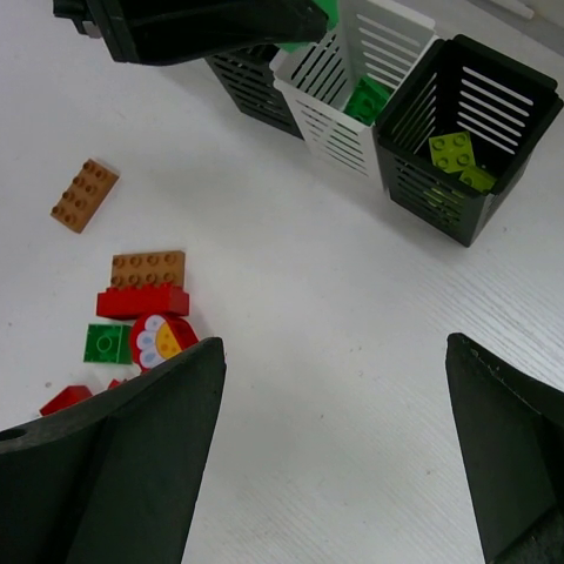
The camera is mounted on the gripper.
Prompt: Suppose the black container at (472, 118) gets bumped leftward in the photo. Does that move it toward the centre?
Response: yes

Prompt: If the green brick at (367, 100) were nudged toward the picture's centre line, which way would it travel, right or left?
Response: left

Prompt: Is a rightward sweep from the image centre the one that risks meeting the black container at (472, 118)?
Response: yes

